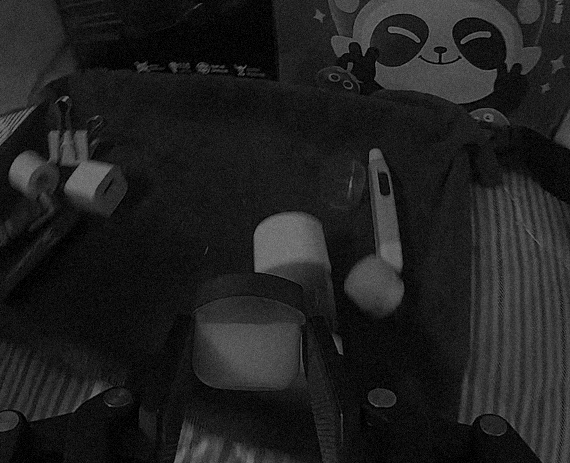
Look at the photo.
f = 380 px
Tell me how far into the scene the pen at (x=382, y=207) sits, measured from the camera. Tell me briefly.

Maybe 204 millimeters.

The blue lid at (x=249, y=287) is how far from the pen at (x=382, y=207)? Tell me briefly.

About 114 millimeters, straight-line.

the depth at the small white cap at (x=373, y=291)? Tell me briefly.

I'd estimate 172 millimeters.

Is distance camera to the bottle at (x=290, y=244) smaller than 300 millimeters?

yep

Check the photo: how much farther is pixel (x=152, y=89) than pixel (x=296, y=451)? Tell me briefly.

About 123 millimeters further away.

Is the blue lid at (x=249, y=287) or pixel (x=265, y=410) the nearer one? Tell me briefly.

The blue lid at (x=249, y=287) is closer.

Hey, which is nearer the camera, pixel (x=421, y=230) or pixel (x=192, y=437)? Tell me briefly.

The nearer one is pixel (x=192, y=437).

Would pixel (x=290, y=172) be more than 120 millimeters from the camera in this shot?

yep

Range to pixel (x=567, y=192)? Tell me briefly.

The depth is 221 millimeters.

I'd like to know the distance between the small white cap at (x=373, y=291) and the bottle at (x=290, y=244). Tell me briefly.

It's about 45 millimeters.

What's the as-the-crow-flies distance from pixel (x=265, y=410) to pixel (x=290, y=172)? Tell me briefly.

About 145 millimeters, straight-line.

